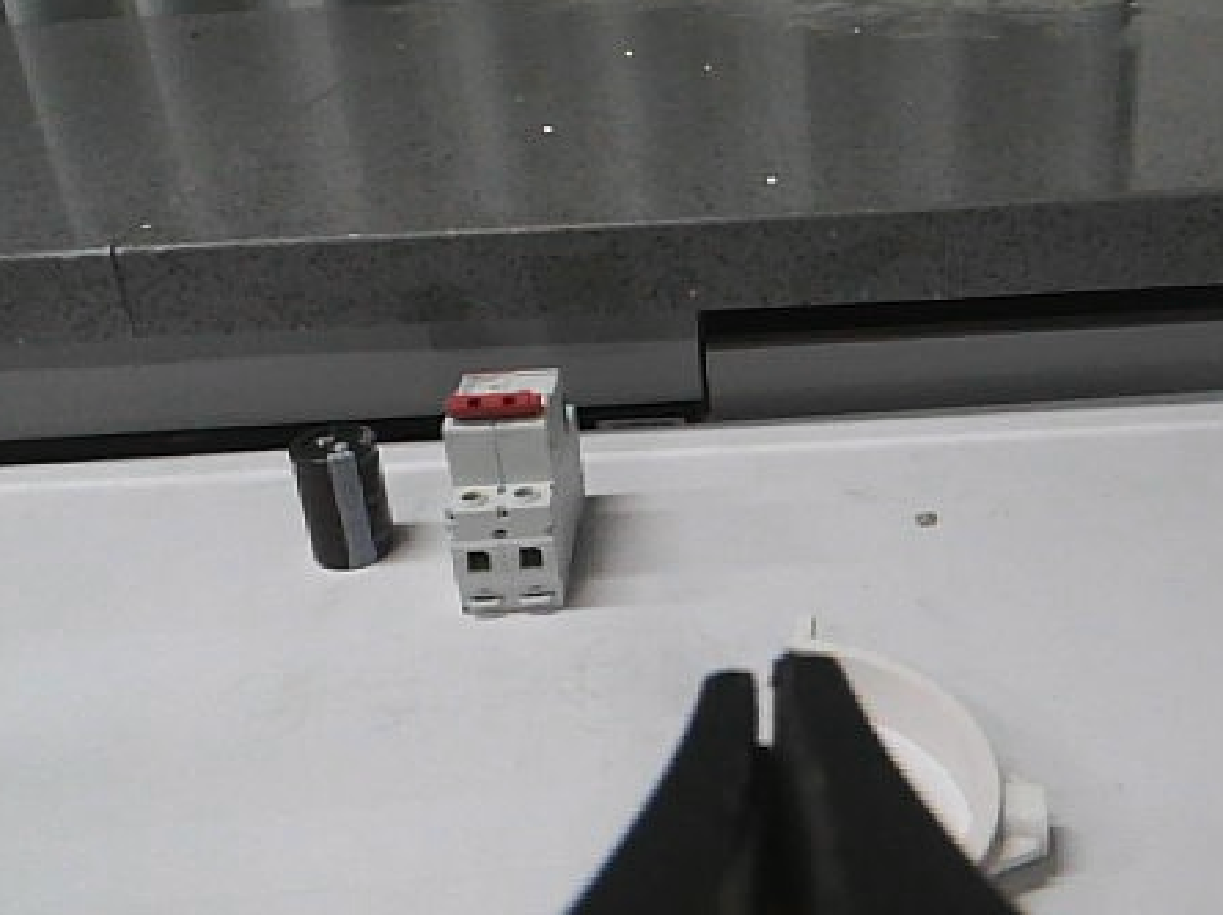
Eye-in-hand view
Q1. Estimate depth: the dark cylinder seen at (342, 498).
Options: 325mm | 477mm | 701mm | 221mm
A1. 477mm

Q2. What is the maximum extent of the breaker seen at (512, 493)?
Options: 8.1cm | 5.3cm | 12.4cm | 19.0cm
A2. 8.1cm

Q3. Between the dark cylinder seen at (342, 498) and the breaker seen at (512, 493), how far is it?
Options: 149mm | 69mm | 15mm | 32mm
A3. 69mm

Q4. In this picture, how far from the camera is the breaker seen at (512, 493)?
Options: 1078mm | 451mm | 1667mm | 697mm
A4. 451mm

